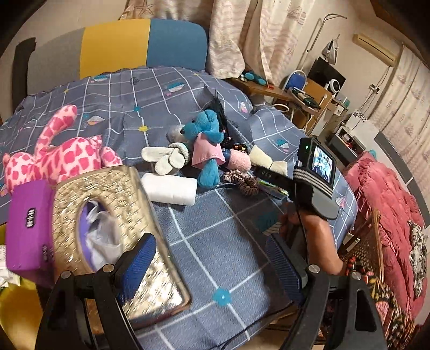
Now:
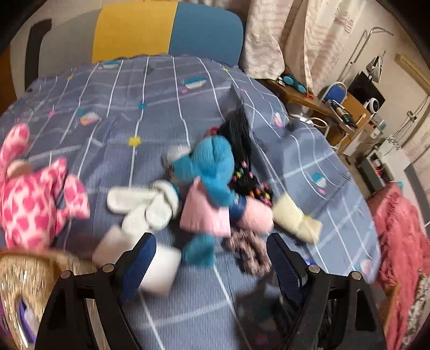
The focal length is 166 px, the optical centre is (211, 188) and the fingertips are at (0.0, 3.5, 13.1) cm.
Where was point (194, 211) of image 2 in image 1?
[201, 150]
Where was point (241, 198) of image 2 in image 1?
[226, 149]
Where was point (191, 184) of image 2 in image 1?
[196, 137]
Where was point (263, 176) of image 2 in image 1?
[238, 141]
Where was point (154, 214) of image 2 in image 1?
[174, 161]
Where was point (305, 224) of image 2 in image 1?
[275, 163]
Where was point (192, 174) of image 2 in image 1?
[196, 131]
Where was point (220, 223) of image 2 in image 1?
[219, 153]
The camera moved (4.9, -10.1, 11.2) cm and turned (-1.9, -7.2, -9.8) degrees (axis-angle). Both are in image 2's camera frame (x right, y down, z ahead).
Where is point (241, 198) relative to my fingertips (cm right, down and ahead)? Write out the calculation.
Same point in image 1: (226, 149)
Lens distortion: small
Without the rotation = (226, 149) rotated by (1.9, 7.2, 9.8) degrees = (255, 147)
Disparity in y = 147 − 198 = -51 px
Pixels from centre = 147 − 188 = -41 px
Depth = (focal length × move down − pixels from centre × move ahead) / disparity = (166 × (-10.1) − (-41) × 11.2) / (-51) = (-1676.6 − (-459.2)) / (-51) = -1217.4 / (-51) = 23.9 cm
Right of the camera ≈ 4.5 cm
Down from the camera ≈ 1.5 cm
From the fingertips = (right, down, depth) − fingertips = (4.5, 1.5, 23.9) − (0.0, 3.5, 13.1) = (4.5, -2.0, 10.8) cm
Between the fingers? no
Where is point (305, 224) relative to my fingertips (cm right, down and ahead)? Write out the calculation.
Same point in image 1: (275, 163)
Lens distortion: too large to triangulate
Depth by eye ≈ 24.7 cm
Right of the camera ≈ 16.4 cm
Down from the camera ≈ 6.2 cm
From the fingertips = (right, down, depth) − fingertips = (16.4, 6.2, 24.7) − (0.0, 3.5, 13.1) = (16.4, 2.7, 11.6) cm
Between the fingers? no
